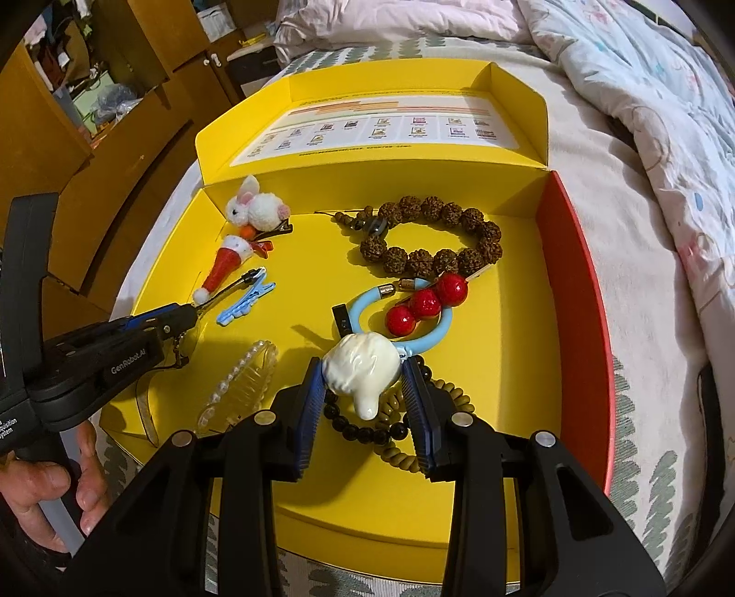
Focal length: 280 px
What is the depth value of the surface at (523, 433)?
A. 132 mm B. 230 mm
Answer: A. 132 mm
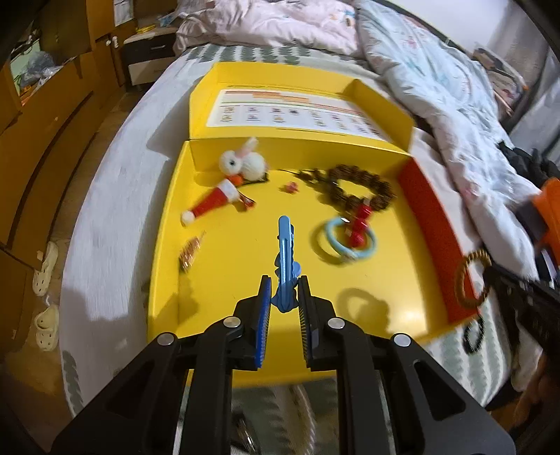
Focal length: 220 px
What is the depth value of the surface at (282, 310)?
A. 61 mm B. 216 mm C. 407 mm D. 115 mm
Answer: D. 115 mm
